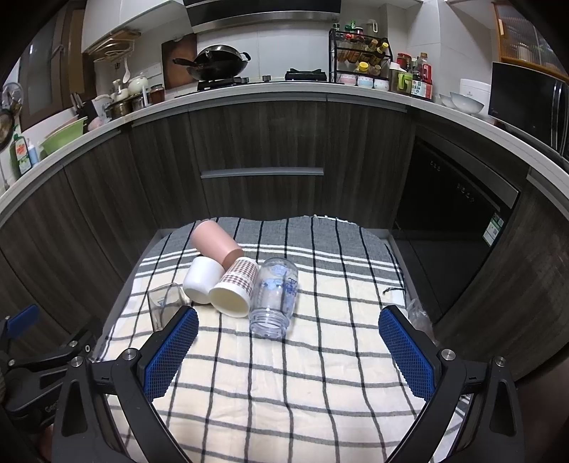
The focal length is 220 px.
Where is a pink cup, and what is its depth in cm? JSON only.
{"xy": [208, 238], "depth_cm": 41.7}
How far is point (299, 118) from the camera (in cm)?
79.5
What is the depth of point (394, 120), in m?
0.752
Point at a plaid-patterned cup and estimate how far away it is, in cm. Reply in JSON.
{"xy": [230, 296], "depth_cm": 32.5}
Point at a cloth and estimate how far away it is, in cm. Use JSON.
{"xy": [326, 394], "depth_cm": 25.2}
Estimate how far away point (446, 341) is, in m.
0.555
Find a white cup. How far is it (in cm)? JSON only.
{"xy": [204, 274], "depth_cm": 35.3}
